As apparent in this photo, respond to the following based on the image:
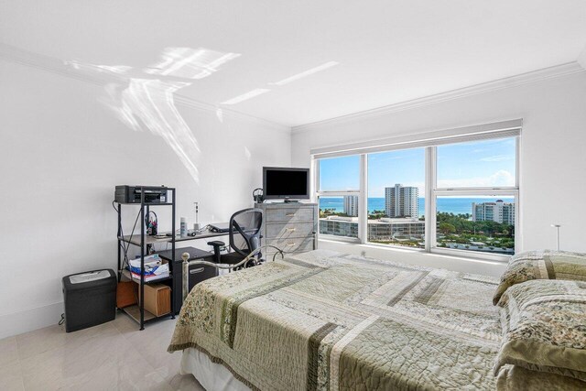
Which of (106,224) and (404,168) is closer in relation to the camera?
(106,224)

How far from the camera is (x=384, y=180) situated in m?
4.23

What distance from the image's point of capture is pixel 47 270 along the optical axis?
2.69m

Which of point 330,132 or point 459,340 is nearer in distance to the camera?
point 459,340

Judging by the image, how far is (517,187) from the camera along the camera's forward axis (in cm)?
309

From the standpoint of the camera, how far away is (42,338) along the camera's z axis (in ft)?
8.09

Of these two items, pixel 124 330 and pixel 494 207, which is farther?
pixel 494 207

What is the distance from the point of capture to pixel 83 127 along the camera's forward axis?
9.48ft

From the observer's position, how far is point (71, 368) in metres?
2.05

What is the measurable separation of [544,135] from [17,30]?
4.84 meters

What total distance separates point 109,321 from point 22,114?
214 cm

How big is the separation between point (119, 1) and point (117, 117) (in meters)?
1.56

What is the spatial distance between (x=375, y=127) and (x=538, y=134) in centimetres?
183

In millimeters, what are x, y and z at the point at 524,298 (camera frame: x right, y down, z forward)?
(1028, 460, 1231)

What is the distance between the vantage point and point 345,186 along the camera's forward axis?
4.65 meters

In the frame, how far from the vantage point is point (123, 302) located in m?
3.02

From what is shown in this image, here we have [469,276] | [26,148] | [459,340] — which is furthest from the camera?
[26,148]

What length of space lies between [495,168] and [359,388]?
3250 mm

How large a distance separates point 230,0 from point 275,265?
198cm

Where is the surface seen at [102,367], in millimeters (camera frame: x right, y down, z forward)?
(-1426, 1286, 2068)

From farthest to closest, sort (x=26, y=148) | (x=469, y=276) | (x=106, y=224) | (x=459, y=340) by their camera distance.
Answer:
(x=106, y=224) > (x=26, y=148) > (x=469, y=276) > (x=459, y=340)

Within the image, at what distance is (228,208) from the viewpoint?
4.19 m

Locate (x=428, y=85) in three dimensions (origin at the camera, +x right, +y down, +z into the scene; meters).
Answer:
(1.55, -1.26, 3.16)
